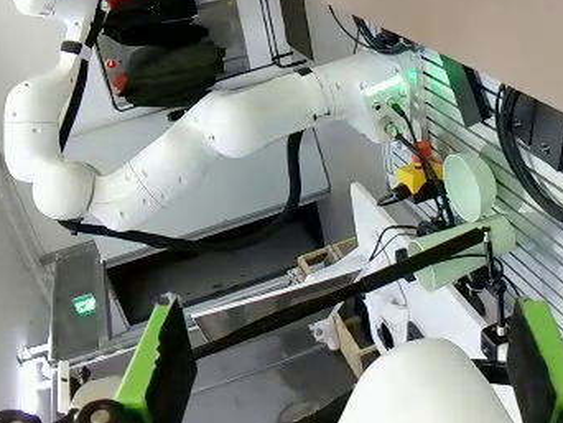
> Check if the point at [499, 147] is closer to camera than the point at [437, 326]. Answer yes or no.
Yes
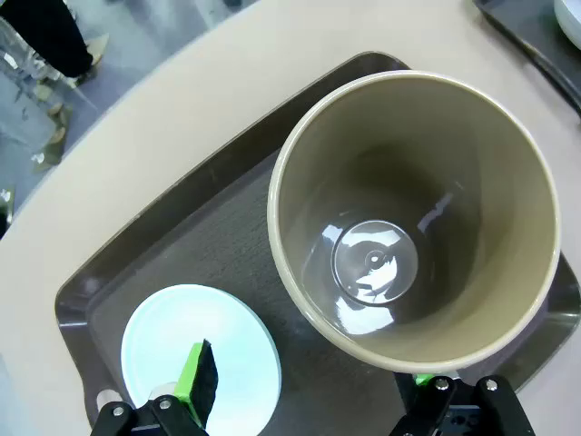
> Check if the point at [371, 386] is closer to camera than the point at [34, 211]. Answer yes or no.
Yes
